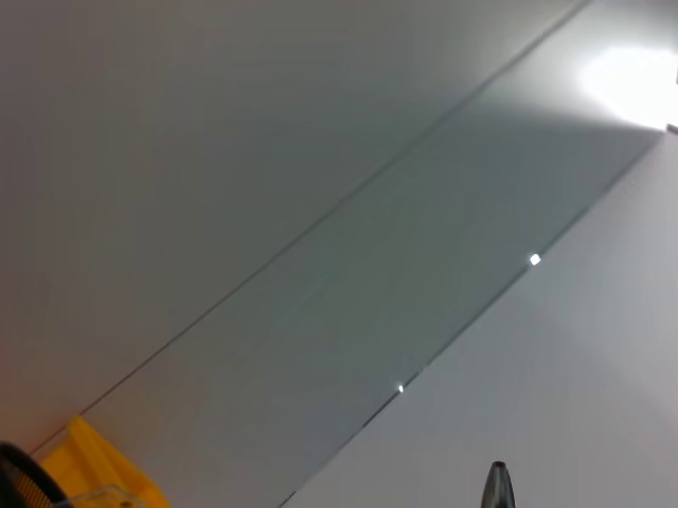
How much farther the surface at 491,280 is than the surface at 84,247 from the camera: 49.0 centimetres.
From the look of it, the surface at 178,238 is 50.4 centimetres from the camera.
Relative to the camera, the surface at 296,75 sits at a depth of 50.0 centimetres.
Relative to the camera, the surface at 132,20 sits at a depth of 39.4 centimetres.
Of the surface at 432,340 and the surface at 271,104, the more distant from the viewpoint is the surface at 432,340.
